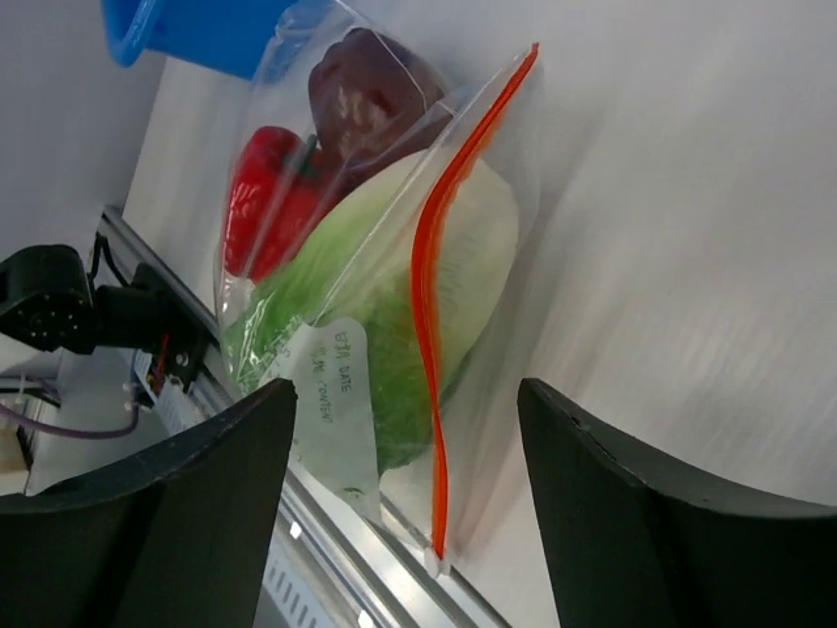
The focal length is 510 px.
- Would a 20 cm advance along the gripper axis move the fingertips beyond the level of the red pepper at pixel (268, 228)? Return JSON.
- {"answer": true}
- How should the gripper move laterally to line up with the red pepper: to the right or to the left? Return JSON.
- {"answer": "left"}
- Toward the red pepper in the image: is the white label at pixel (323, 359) moved up or down? Return JSON.
- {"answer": "up"}
- Tell me: right or left, which direction moves the gripper toward the white label? Return JSON.
- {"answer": "left"}
